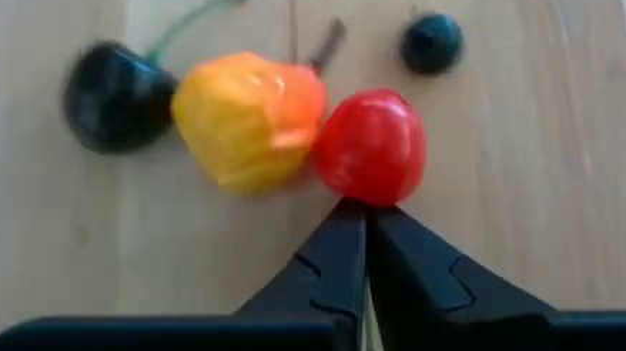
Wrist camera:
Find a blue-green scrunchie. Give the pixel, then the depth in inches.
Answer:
I can't tell, because I don't see any blue-green scrunchie.
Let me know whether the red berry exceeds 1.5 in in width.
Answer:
No
